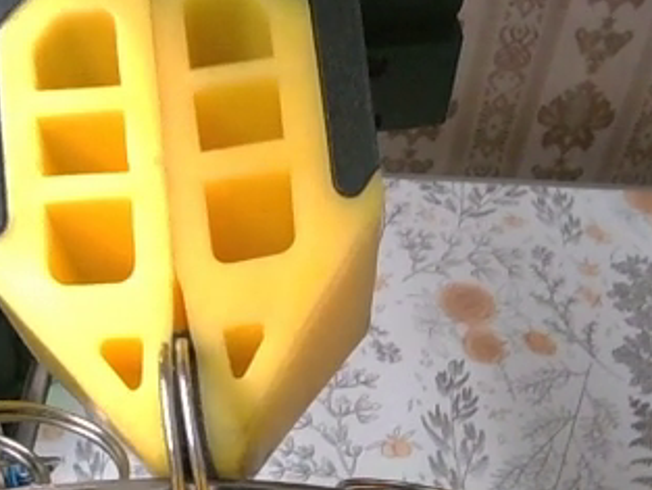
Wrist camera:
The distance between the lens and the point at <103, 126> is 0.10 m.
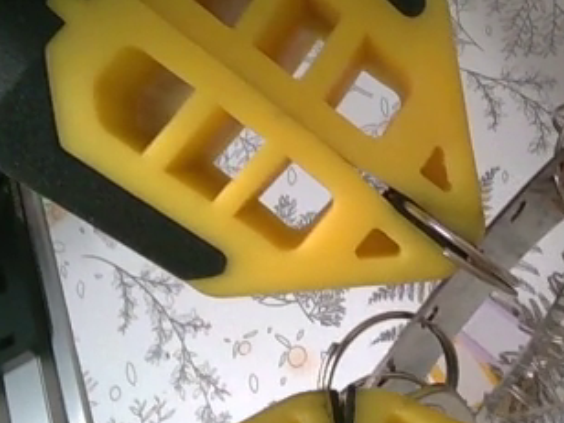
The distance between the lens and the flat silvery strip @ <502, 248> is 0.11 m.
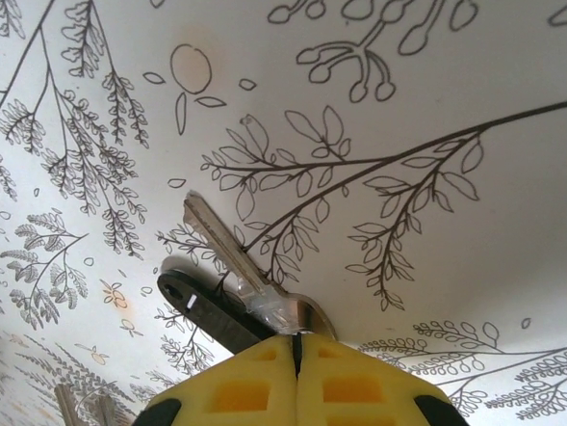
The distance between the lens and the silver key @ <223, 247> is 0.09 m.
